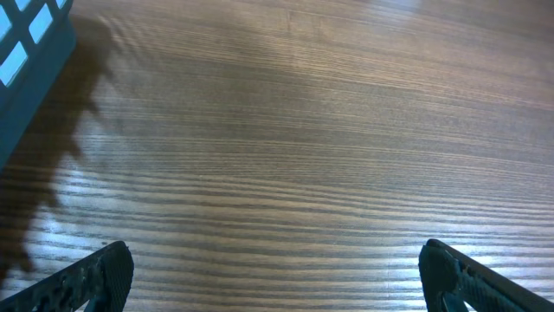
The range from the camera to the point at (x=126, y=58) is 25 centimeters.
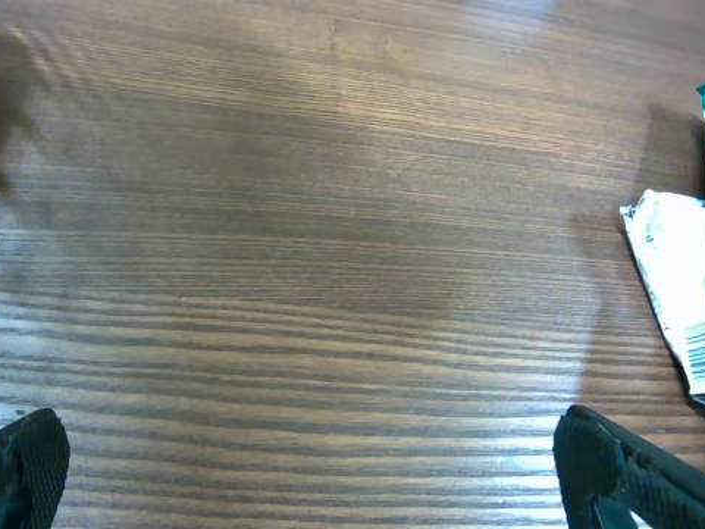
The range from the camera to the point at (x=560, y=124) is 34 centimeters.
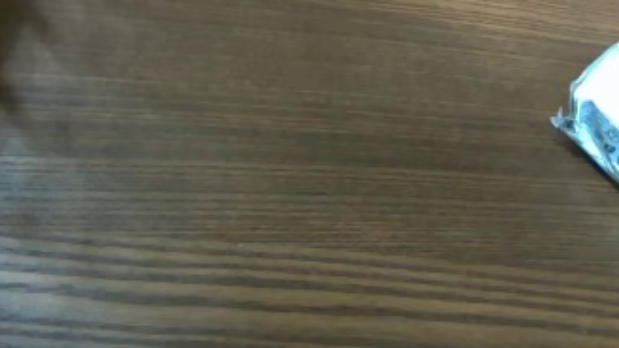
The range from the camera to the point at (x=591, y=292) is 21 centimeters.
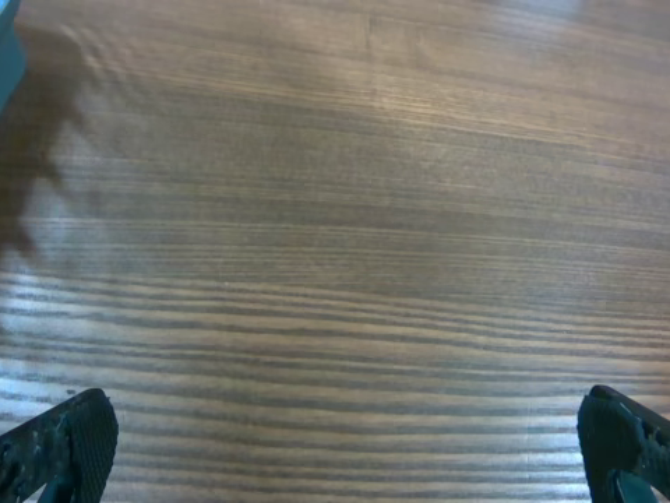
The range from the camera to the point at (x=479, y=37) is 35 centimeters.
